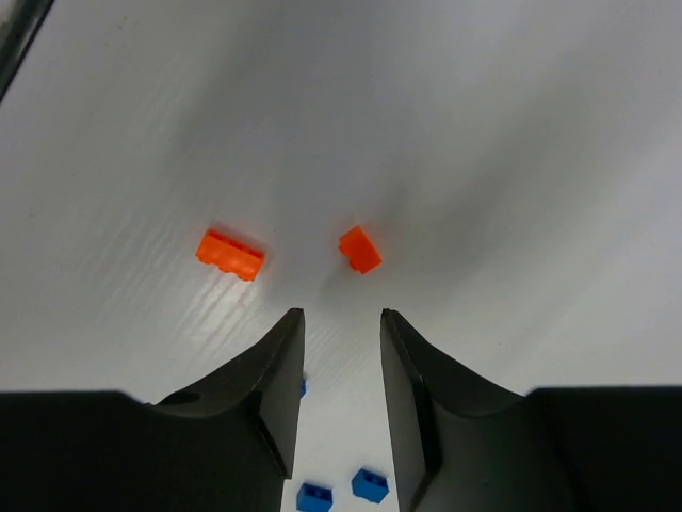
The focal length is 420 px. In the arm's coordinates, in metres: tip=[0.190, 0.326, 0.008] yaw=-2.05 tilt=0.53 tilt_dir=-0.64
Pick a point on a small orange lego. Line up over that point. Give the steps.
Small orange lego: at (232, 256)
Going straight down, the gripper lands at: (335, 292)
Gap right in the image ≈ -0.039 m
Gap up in the image ≈ 0.019 m
Image right, in the arm's axes = (cos(yaw), sin(yaw)) = (cos(-2.05), sin(-2.05)) = (-0.461, -0.887)
Image up, in the arm's axes = (-sin(yaw), cos(yaw)) = (0.887, -0.461)
Move = gap right · image right + gap up · image up = -0.039 · (-0.461, -0.887) + 0.019 · (0.887, -0.461) = (0.035, 0.026) m
Target = tip + move = (0.190, 0.326) + (0.035, 0.026) = (0.225, 0.352) m
Length of the move = √(0.035² + 0.026²) = 0.044 m
Lined up before moving (within 0.02 m)? 0.044 ≥ 0.02, so no
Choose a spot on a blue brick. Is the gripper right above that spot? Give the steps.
Blue brick: at (370, 485)
Going straight down, the gripper lands at: (335, 292)
Gap right in the image ≈ 0.016 m
Gap up in the image ≈ -0.102 m
Image right, in the arm's axes = (cos(yaw), sin(yaw)) = (cos(-2.05), sin(-2.05)) = (-0.461, -0.887)
Image up, in the arm's axes = (-sin(yaw), cos(yaw)) = (0.887, -0.461)
Move = gap right · image right + gap up · image up = 0.016 · (-0.461, -0.887) + (-0.102) · (0.887, -0.461) = (-0.098, 0.033) m
Target = tip + move = (0.190, 0.326) + (-0.098, 0.033) = (0.092, 0.359) m
Length of the move = √((-0.098)² + 0.033²) = 0.103 m
Lined up (within 0.02 m)? 0.103 ≥ 0.02, so no
